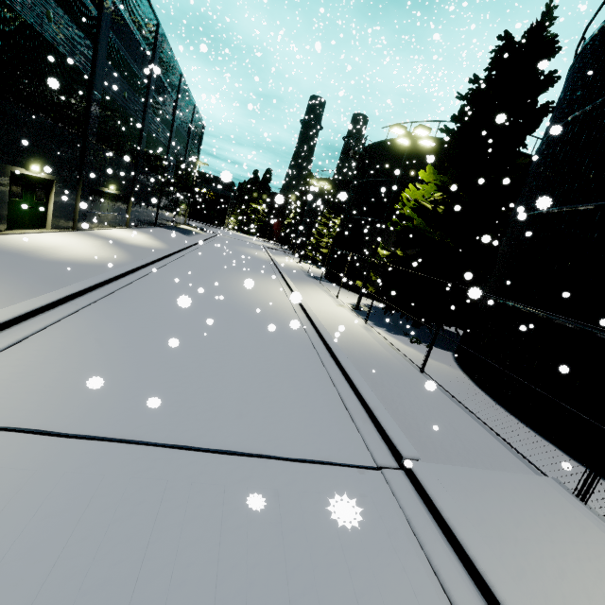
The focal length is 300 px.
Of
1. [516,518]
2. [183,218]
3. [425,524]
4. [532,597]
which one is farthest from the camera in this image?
[183,218]

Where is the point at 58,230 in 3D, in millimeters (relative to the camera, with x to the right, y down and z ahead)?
(-12950, -3832, 16031)

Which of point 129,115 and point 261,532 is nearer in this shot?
point 261,532

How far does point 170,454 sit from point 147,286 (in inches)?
339

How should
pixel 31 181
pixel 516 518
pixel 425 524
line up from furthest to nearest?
pixel 31 181, pixel 516 518, pixel 425 524

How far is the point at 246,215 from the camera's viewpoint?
3017 inches

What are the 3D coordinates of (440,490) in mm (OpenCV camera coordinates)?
(2053, 2782, 4484)

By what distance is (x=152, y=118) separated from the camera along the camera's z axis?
83.3ft

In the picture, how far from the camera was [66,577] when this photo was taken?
2578mm

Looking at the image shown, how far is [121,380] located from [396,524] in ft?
16.2

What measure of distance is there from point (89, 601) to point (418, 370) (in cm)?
963

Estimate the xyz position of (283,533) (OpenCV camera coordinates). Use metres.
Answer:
(-0.22, 2.67, 3.49)

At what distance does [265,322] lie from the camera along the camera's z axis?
11000 millimetres

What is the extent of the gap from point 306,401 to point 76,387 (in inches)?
163

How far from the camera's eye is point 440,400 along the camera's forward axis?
27.1 ft

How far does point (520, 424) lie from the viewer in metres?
8.14

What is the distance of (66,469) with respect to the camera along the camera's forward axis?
351cm

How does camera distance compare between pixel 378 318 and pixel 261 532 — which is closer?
pixel 261 532

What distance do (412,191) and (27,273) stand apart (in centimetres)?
1702

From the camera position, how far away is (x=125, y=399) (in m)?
4.95

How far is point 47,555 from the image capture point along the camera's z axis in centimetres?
269

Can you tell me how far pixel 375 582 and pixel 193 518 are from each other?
209cm

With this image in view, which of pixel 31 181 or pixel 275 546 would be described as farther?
pixel 31 181
